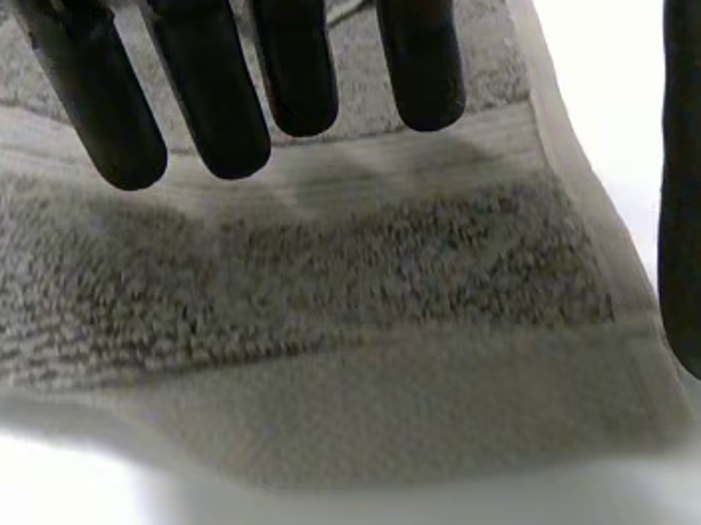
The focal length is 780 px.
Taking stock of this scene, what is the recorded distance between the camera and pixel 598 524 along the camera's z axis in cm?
13.1

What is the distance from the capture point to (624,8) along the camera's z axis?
0.804 ft

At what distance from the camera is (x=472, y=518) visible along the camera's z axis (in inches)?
5.41

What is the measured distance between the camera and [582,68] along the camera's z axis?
0.225m
